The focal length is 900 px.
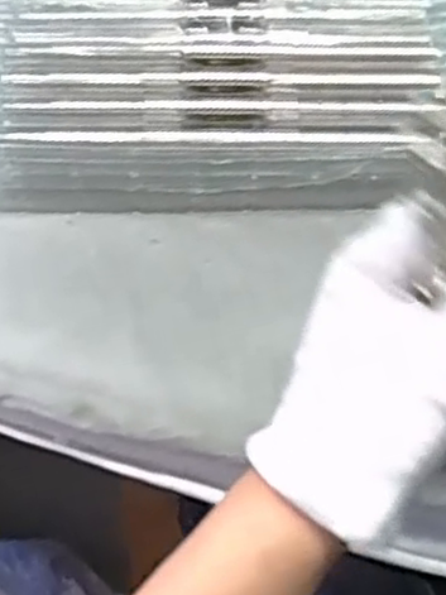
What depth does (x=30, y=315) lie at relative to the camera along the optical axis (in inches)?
16.63

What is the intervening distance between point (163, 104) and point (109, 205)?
5.8 cm

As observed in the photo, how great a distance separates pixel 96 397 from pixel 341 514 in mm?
159

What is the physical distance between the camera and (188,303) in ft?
1.393

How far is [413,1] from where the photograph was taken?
0.460m

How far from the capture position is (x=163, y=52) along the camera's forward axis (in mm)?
432

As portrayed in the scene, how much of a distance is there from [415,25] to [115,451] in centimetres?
25.8

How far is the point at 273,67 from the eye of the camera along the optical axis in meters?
0.438

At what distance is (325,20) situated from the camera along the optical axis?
1.484ft

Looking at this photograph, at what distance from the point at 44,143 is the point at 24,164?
0.014 meters

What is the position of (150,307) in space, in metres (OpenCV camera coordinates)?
(-0.034, 0.004, 0.424)

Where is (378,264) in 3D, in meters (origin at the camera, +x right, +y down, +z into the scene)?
(0.046, -0.010, 0.270)

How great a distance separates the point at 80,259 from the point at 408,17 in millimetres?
210

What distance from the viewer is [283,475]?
0.925 ft

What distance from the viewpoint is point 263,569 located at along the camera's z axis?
0.280 m

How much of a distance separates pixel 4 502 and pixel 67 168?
33.62 inches

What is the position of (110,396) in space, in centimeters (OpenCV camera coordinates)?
(-5.0, 4.3, 40.4)

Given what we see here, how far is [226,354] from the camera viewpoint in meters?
0.413
